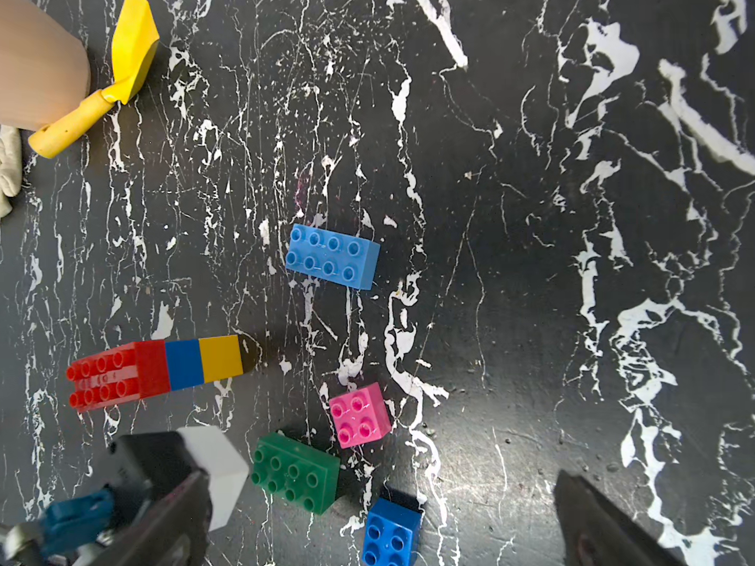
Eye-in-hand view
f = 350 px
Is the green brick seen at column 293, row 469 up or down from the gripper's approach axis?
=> down
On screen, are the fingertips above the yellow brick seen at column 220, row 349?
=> no
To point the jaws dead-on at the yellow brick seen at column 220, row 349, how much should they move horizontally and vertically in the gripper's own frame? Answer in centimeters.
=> 14 left, 8 down
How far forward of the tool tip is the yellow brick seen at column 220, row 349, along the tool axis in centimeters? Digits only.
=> 17
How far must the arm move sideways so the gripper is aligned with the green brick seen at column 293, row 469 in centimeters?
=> 7 left
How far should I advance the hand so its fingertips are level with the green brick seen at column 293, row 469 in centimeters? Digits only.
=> 11
